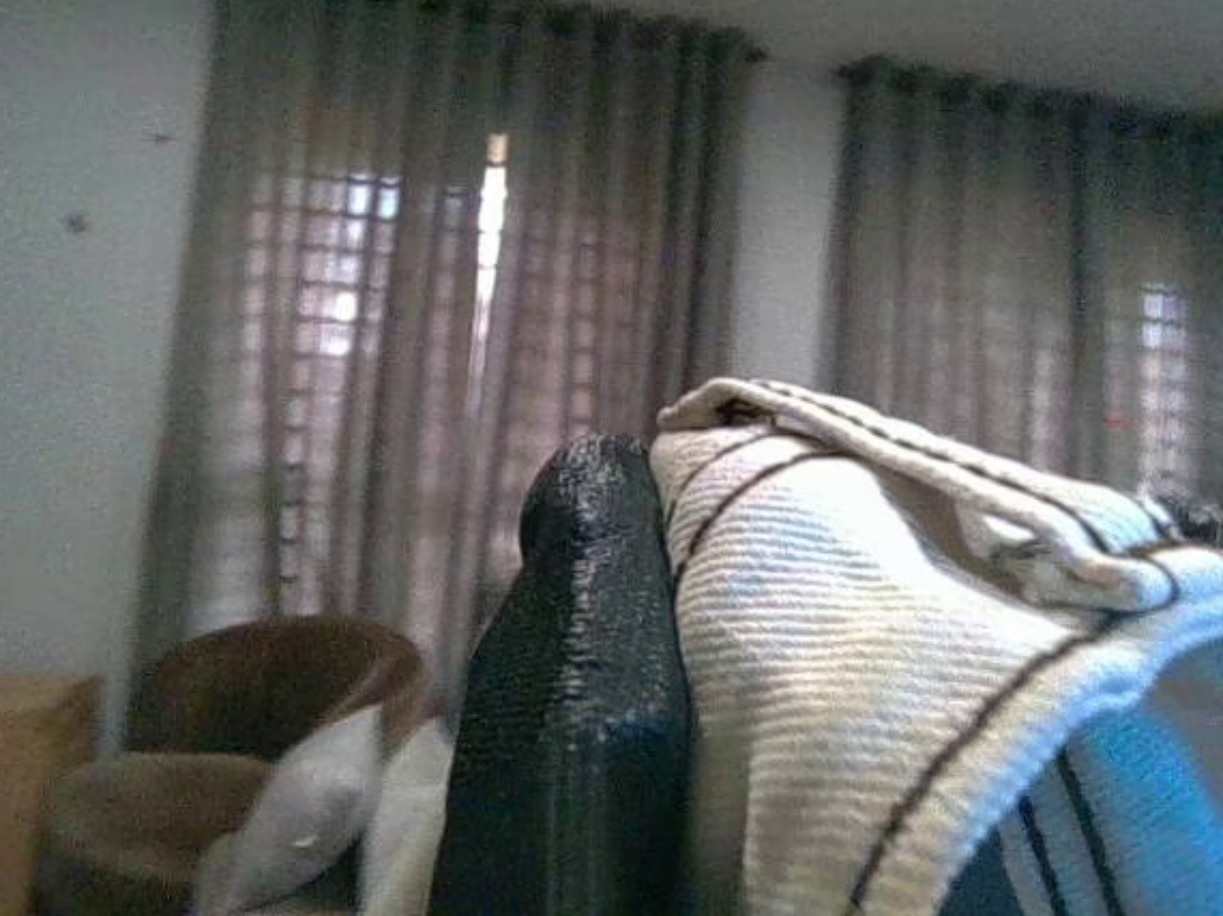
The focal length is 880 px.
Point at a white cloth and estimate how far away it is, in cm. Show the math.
Pixel: (891, 659)
Endpoints: (683, 647), (1194, 647)
Apparent size = 1194 - 683 = 511 px
Real size ≈ 3.7 cm
Distance from the camera = focal length × real size / apparent size = 880 × 3.7 / 511 = 6.4 cm
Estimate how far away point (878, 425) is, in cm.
8.4
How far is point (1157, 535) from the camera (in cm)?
6.9
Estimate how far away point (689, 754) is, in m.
0.061
